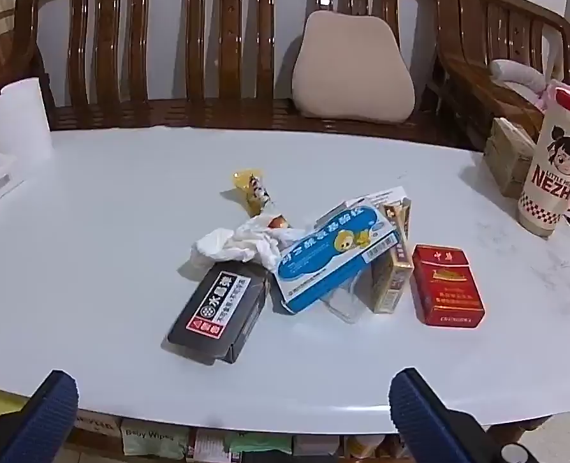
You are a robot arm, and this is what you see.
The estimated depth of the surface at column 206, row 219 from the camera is 42.8 cm.
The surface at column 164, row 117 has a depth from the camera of 122.7 cm.
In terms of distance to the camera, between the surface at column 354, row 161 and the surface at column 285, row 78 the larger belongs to the surface at column 285, row 78.
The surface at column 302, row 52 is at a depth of 117.3 cm.
